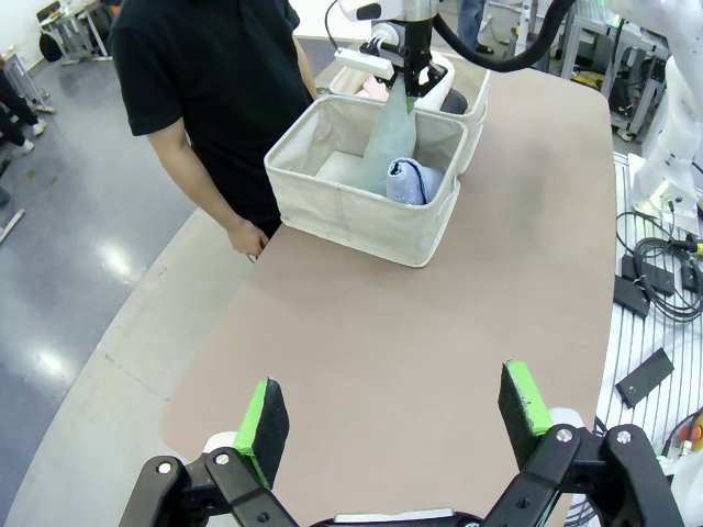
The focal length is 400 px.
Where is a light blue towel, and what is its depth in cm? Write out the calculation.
Position in the image: (413, 183)
Edges: (404, 203), (419, 165)
Size in pixels = √((419 - 404)² + (203 - 165)²) = 41 px
Actual size ≈ 5.5 cm
Distance = focal length × actual size / size in pixels = 400 × 5.5 / 41 = 53.7 cm
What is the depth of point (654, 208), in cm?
81.6
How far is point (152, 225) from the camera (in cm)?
193.8
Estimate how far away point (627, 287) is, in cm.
71.4
